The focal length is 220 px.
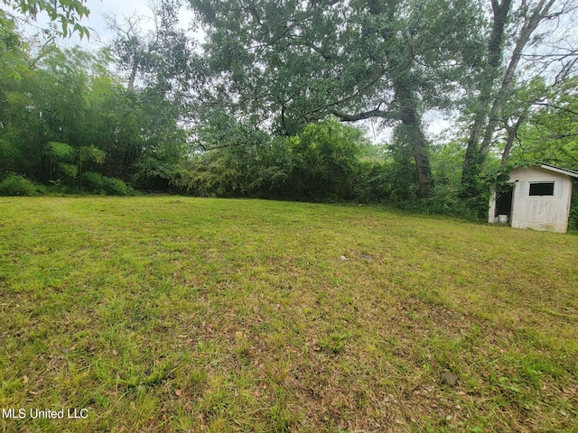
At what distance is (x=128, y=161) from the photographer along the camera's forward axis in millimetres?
8727

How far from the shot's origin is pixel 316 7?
473 cm

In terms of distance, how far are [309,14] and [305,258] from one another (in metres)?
5.39

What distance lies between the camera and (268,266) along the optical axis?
2.52 m

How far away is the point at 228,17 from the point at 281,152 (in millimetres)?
3141

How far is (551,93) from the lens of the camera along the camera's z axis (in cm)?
571

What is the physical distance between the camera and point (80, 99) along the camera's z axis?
627 centimetres

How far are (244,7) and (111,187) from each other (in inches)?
274

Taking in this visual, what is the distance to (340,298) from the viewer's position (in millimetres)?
1997

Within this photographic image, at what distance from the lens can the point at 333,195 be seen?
9.59 meters

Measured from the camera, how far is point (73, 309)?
5.15 ft

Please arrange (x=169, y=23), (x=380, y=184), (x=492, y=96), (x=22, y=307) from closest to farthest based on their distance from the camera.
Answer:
(x=22, y=307)
(x=169, y=23)
(x=492, y=96)
(x=380, y=184)

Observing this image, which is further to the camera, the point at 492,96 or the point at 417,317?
the point at 492,96

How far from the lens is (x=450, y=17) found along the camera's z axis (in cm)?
365

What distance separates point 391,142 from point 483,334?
7314 mm

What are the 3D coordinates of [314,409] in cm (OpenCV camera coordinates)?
(13, 96, 108)

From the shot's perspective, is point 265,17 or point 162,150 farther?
point 162,150

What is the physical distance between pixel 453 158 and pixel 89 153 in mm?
12323

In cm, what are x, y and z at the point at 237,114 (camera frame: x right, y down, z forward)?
(-113, -223, 469)

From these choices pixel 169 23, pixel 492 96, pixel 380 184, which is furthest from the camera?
pixel 380 184

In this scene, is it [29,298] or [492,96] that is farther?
[492,96]

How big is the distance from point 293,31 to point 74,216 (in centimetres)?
596

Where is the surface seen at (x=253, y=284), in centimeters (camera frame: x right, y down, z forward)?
(-35, 67, 212)
